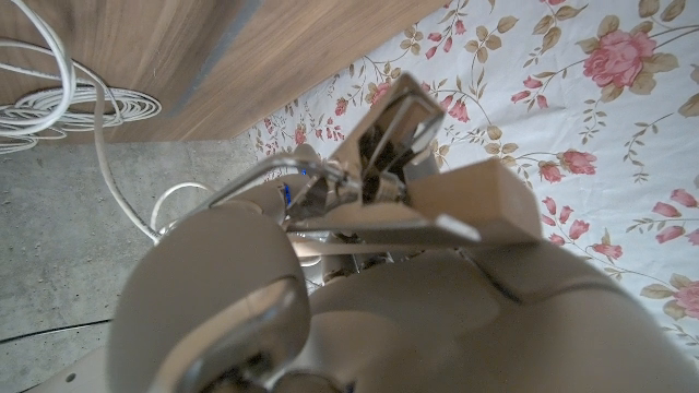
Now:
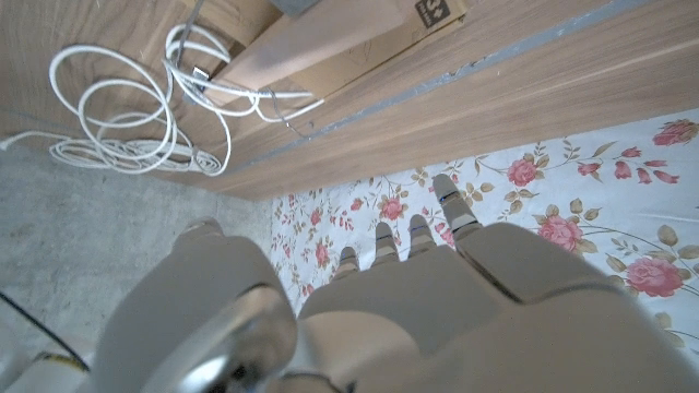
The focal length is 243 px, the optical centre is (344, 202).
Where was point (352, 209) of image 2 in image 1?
[337, 113]
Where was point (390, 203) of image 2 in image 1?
[380, 91]
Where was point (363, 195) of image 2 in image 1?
[346, 92]
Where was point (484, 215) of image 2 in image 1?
[504, 67]
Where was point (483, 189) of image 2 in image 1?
[501, 29]
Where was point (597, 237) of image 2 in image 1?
[681, 43]
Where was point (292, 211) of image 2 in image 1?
[273, 137]
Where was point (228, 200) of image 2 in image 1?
[200, 145]
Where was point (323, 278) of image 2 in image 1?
hidden
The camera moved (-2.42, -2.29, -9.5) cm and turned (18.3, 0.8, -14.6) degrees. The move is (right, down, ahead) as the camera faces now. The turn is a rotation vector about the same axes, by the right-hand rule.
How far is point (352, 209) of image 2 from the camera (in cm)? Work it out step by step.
Match in image 1: (337, 113)
Lens distortion: small, but non-square pixels can throw off triangulation
Depth: about 74.3 cm
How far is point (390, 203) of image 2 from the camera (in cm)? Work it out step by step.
Match in image 1: (380, 91)
Lens distortion: small, but non-square pixels can throw off triangulation
Depth: about 65.5 cm
